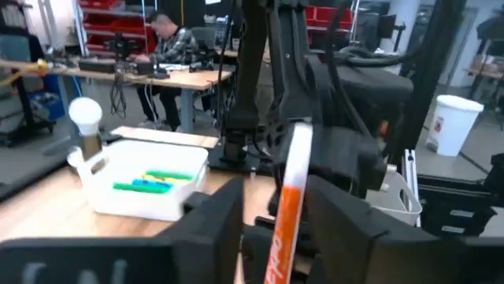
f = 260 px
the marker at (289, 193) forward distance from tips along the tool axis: 0.006 metres
